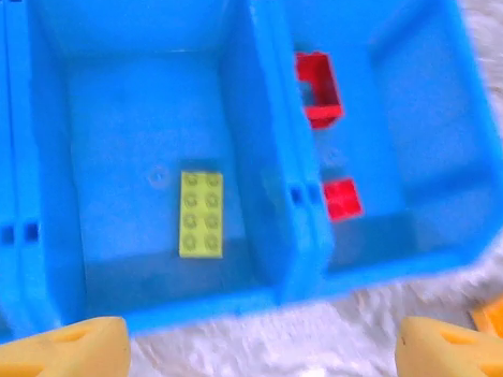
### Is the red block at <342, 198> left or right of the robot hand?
right

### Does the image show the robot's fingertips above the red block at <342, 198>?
no

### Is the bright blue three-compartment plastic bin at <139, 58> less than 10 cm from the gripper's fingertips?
no

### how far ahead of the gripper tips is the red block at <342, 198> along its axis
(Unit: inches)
9.5 in

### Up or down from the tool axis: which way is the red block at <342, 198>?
down

